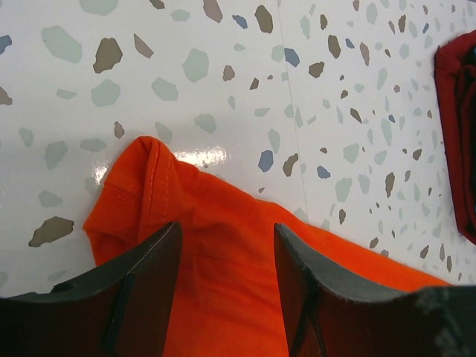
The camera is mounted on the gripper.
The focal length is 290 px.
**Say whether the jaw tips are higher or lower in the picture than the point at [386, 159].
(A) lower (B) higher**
A

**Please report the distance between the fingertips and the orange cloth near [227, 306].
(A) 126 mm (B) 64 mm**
B

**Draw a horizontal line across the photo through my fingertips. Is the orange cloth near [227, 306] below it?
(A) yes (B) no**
A

